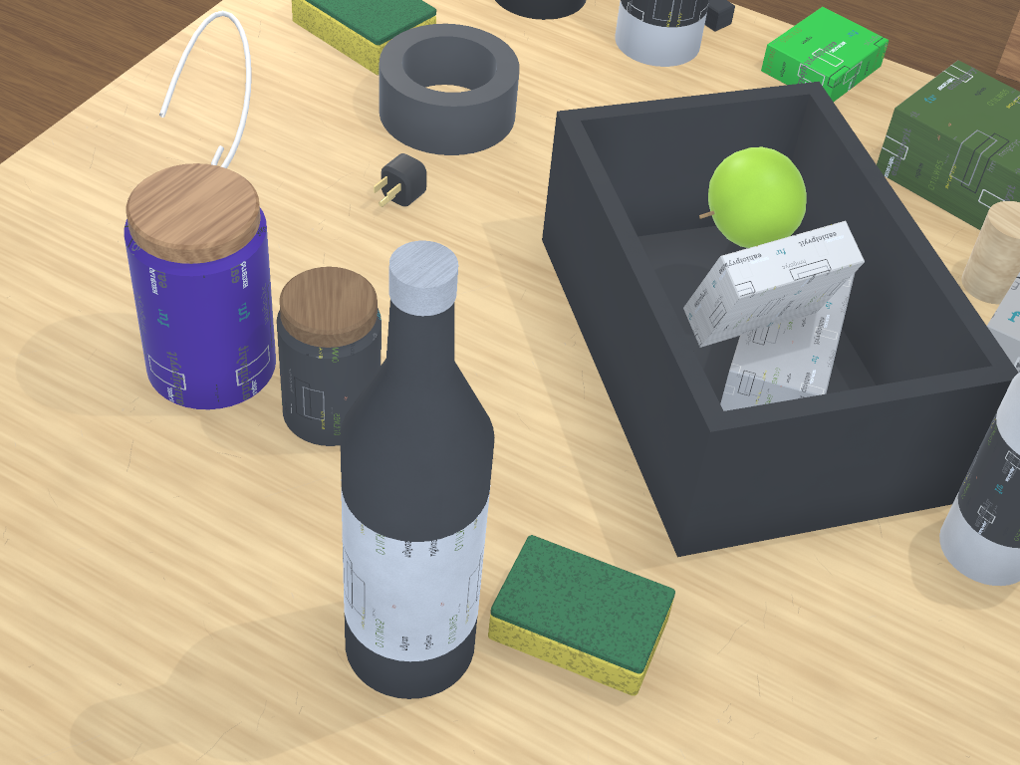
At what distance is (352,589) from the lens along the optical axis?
774mm

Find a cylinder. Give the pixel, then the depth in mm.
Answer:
(995, 254), 1054 mm

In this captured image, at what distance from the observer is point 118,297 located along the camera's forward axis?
1.024 m

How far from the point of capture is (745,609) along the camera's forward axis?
883 millimetres

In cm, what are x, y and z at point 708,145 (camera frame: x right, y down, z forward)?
(14.4, -17.2, 105.4)

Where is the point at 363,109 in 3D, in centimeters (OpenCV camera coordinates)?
(-12.0, -22.4, 119.0)

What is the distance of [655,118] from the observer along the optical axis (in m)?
1.020

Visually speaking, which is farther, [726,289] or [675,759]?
[726,289]

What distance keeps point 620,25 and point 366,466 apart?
0.691 metres

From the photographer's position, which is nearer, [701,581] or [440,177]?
[701,581]

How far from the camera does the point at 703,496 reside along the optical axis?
86.3 centimetres

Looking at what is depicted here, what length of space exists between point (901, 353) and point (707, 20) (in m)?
0.457

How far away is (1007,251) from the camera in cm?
104.7

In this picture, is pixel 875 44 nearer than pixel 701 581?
No

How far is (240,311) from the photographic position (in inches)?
35.46

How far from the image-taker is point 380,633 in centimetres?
78.1

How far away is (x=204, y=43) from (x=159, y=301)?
428 mm

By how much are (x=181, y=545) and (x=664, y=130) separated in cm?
44.2
